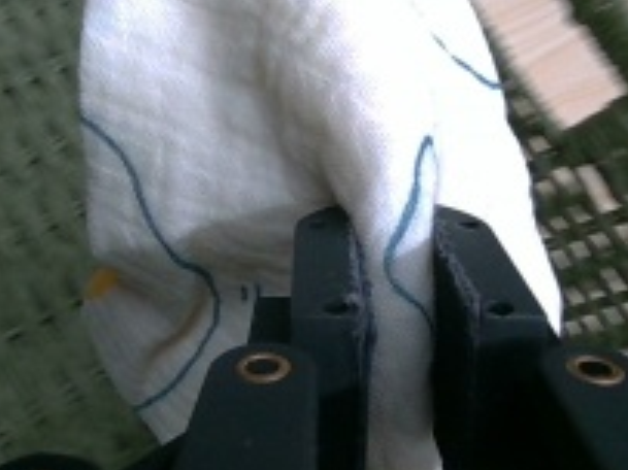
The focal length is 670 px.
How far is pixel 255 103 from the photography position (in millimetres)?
110

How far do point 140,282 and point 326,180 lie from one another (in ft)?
0.169

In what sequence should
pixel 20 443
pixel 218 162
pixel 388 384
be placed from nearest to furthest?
pixel 388 384
pixel 218 162
pixel 20 443

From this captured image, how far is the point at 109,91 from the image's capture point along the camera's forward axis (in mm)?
116

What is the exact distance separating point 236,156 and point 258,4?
0.085 ft

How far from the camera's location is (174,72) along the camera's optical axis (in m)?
0.114

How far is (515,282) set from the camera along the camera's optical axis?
8.3 centimetres

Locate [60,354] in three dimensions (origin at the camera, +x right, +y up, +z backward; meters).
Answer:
(-0.078, -0.036, -0.208)

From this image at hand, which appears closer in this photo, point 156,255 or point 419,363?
point 419,363

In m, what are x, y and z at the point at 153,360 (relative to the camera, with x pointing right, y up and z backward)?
(-0.035, -0.027, -0.147)

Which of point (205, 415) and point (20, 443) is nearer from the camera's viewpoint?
point (205, 415)

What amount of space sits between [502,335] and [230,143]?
2.31 inches

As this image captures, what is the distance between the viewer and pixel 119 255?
0.129 m

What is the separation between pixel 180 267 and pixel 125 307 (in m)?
0.026

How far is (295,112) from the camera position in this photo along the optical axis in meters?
0.099

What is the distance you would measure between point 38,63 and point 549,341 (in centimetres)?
21.4

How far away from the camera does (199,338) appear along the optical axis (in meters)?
0.137

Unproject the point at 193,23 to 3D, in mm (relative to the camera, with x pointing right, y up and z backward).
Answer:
(-20, 36, -113)

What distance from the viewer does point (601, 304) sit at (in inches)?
9.77

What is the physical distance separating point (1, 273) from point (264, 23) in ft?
0.484

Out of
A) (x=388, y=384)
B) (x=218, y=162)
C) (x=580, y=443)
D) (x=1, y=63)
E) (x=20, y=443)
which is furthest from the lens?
(x=1, y=63)

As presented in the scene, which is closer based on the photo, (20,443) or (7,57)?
(20,443)

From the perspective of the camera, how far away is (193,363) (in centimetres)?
13.9
